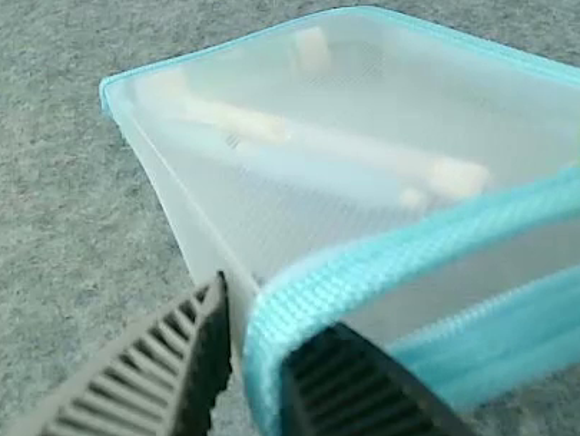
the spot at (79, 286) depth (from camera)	0.24 m.
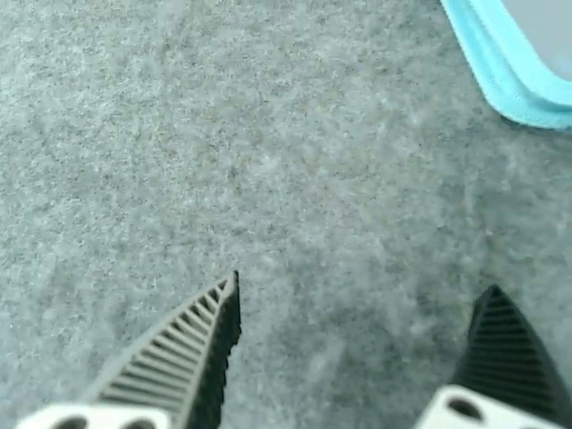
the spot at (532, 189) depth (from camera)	0.16 m.
